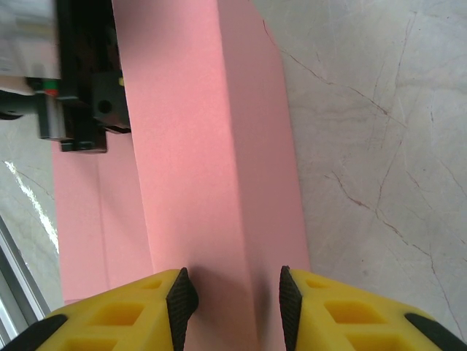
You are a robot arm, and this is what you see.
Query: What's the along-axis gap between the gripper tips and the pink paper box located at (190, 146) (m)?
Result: 0.03m in the pointing direction.
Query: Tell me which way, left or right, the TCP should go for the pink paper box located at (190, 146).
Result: Left!
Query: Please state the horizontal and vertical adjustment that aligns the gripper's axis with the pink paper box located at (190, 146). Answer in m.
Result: Shift 0.02m to the left and 0.04m up.
